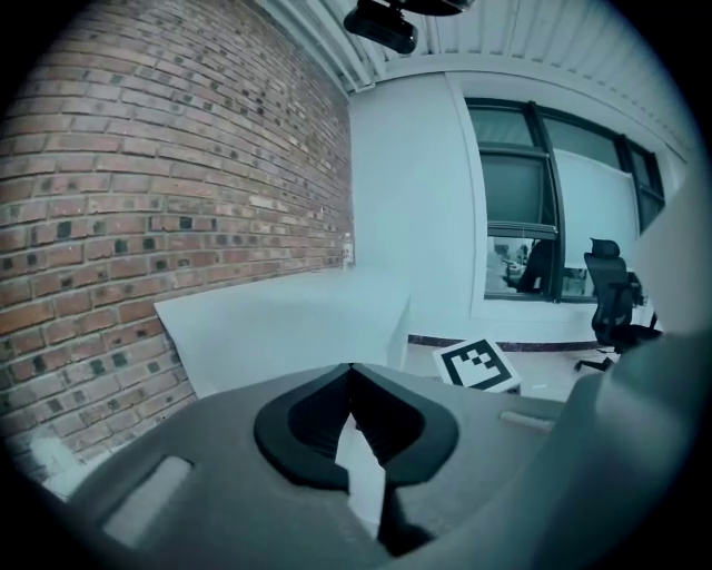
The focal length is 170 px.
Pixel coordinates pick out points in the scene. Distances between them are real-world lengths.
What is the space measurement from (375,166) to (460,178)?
2.461 ft

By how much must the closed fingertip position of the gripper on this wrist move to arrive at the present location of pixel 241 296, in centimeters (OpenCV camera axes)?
(-31.1, -1.4, 31.2)

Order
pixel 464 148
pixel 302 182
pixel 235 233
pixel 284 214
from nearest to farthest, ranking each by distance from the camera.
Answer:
pixel 235 233 → pixel 284 214 → pixel 302 182 → pixel 464 148

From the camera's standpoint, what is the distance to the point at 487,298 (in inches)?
55.07

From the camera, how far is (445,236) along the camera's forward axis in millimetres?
1243

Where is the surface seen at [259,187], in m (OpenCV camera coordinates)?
(-0.396, -0.417, 0.626)

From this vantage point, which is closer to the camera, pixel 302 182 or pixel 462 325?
pixel 302 182

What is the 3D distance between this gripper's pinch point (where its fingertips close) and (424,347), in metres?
1.550

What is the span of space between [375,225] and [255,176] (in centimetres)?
108.2

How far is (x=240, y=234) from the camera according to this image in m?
0.577

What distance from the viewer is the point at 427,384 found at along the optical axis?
0.074 m

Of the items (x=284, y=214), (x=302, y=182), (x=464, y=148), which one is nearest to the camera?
(x=284, y=214)

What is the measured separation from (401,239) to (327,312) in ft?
4.155

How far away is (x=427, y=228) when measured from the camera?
1.292 m

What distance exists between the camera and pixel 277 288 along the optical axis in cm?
51.5

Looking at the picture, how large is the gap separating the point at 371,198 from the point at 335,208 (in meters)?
0.427

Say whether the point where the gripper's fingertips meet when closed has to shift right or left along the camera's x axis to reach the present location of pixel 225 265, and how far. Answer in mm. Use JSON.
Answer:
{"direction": "left", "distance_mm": 463}

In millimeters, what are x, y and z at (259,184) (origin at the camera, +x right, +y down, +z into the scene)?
(-396, -432, 623)

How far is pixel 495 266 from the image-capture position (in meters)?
1.360

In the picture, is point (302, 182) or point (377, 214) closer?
point (302, 182)

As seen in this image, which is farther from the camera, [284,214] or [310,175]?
[310,175]

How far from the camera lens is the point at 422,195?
126.1 centimetres

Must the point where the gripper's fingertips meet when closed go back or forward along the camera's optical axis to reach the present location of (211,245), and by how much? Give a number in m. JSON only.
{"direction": "forward", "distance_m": 0.367}

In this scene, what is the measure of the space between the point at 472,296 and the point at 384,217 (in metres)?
1.018

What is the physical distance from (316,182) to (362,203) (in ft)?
1.988

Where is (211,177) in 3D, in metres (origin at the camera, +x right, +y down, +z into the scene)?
(-0.488, -0.372, 0.433)

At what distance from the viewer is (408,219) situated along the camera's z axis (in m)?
1.343
